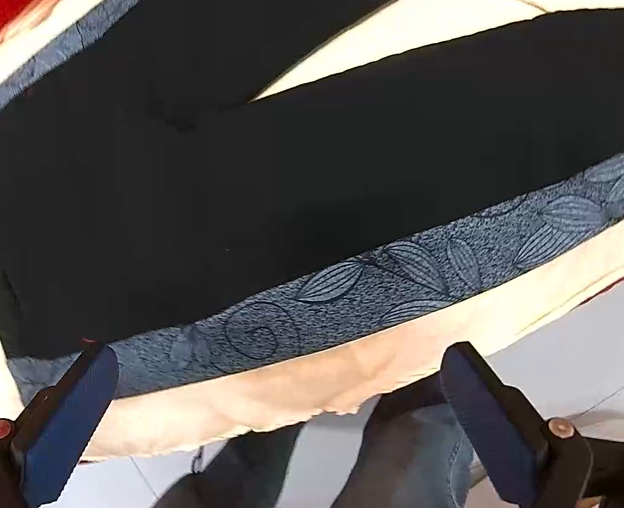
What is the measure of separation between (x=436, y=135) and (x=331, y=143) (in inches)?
2.69

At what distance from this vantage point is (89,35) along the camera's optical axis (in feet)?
0.926

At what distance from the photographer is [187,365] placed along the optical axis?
28.0 centimetres

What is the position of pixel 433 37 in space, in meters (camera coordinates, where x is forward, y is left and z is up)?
(0.226, -0.087, 0.147)

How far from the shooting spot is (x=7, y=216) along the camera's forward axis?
31.0 cm

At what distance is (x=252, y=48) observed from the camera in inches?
9.93

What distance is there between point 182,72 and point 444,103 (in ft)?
0.647

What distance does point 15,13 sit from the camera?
0.276 metres

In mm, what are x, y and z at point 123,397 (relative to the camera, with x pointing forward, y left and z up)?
(305, 169, -134)

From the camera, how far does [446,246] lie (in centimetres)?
23.4

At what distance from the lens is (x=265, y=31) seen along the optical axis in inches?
9.78

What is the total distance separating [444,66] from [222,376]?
27.5 centimetres

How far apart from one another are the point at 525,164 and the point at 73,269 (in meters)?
0.370

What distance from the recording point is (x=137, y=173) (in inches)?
11.09

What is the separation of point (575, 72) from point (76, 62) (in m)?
0.425

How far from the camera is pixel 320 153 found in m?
0.242

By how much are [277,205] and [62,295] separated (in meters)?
0.225

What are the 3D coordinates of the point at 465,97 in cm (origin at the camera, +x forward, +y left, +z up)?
(22.2, -10.2, 10.0)
